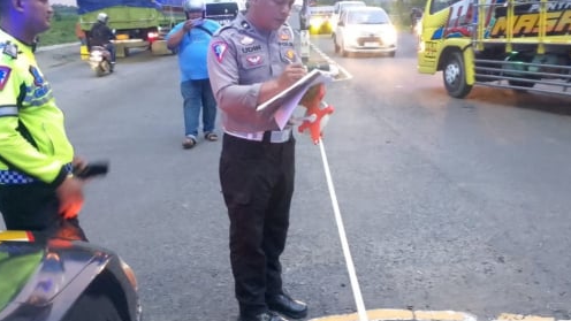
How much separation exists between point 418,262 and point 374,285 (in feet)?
1.63

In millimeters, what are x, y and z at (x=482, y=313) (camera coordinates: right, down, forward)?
(1080, 837, 3691)

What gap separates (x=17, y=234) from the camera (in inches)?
96.3

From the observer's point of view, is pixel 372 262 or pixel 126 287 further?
pixel 372 262

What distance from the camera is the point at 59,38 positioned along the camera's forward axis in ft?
125

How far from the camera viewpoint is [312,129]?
3.56 m

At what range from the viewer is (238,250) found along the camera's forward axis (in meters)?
3.38

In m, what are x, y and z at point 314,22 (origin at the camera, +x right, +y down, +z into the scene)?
(1.49, -7.01, 33.37)

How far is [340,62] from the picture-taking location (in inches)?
787

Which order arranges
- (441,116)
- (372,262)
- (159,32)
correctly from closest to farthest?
1. (372,262)
2. (441,116)
3. (159,32)

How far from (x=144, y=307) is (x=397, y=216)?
2.36m

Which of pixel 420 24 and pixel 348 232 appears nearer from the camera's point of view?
pixel 348 232

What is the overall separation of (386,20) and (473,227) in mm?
17182

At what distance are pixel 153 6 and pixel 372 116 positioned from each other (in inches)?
572

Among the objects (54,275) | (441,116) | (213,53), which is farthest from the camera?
(441,116)

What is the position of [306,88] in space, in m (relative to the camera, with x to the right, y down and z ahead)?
(0.09, -0.32, 2.90)

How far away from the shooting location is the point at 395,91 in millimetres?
13202

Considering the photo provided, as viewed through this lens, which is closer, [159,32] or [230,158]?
[230,158]

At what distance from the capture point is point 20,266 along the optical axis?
2.04 metres

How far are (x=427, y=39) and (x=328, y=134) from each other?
5.12 metres

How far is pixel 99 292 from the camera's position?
2094 mm

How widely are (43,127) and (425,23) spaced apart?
448 inches

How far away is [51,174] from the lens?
2757mm
